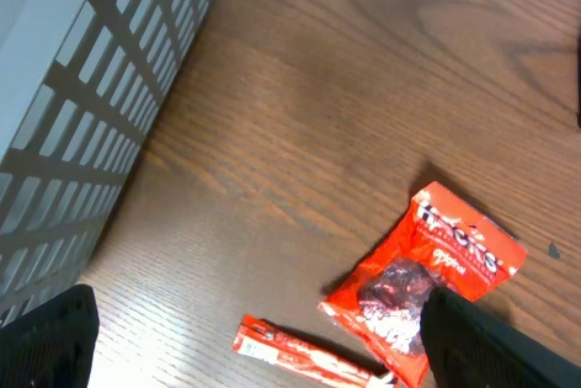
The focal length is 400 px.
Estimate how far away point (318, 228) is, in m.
0.379
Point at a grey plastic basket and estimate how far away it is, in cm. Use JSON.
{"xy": [52, 31], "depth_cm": 12.1}
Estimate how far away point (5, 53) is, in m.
0.120
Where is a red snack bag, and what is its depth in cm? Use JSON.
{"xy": [446, 248], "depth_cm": 34.8}
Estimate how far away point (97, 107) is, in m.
0.205
